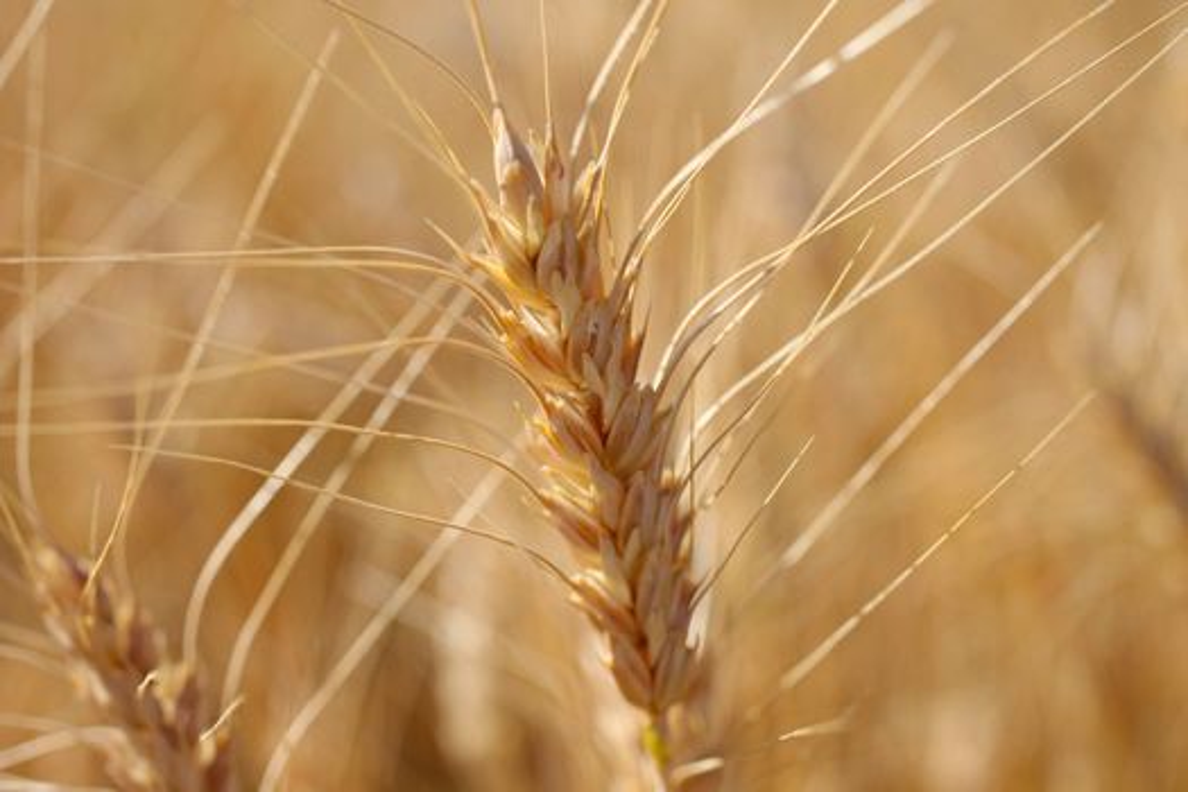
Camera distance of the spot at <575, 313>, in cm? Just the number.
27.7
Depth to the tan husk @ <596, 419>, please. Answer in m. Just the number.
0.286
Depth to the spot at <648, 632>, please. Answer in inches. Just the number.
11.9
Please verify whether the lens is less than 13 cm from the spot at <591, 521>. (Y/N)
N.
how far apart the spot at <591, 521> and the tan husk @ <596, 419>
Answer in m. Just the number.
0.016
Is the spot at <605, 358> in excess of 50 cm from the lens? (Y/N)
N.
